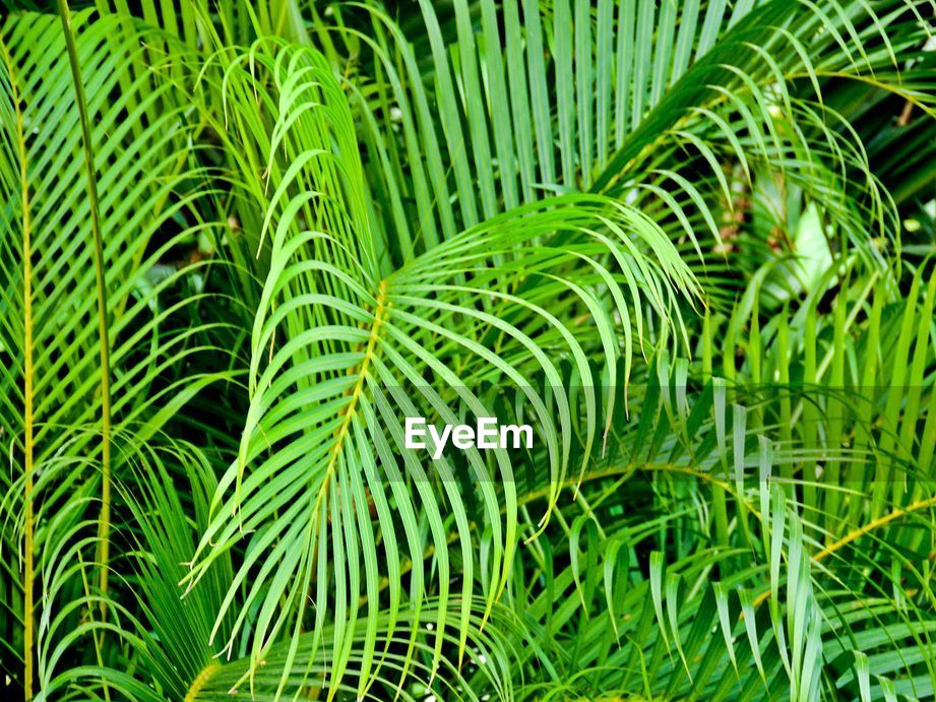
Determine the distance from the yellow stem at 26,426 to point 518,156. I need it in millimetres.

The distance is about 1040 mm.

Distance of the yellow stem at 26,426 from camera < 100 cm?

no

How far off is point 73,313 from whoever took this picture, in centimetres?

That's 338.3 cm.

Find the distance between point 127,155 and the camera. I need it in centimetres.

Looks like 336.3 cm.

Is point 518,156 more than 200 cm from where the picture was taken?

yes

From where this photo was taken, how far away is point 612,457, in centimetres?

330.0 cm.

